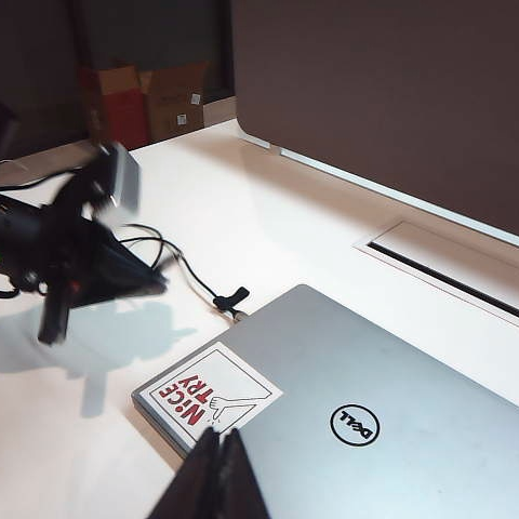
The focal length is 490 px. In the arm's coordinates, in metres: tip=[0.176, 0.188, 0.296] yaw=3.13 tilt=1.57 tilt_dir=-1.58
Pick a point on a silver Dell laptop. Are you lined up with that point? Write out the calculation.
Silver Dell laptop: at (356, 424)
Where the gripper would land, going straight down: below the image
Gap right in the image ≈ 0.084 m
Gap up in the image ≈ 0.216 m
Image right, in the arm's axes = (cos(yaw), sin(yaw)) = (cos(3.13), sin(3.13)) = (-1.000, 0.012)
Image up, in the arm's axes = (-sin(yaw), cos(yaw)) = (-0.012, -1.000)
Move = gap right × image right + gap up × image up = 0.084 × (-1.000, 0.012) + 0.216 × (-0.012, -1.000) = (-0.087, -0.215) m
New position = tip + move = (0.176, 0.188) + (-0.087, -0.215) = (0.089, -0.027) m
Distance to move = √((-0.087)² + (-0.215)²) = 0.232 m
Lined up (within 0.02 m)? 0.232 ≥ 0.02, so no
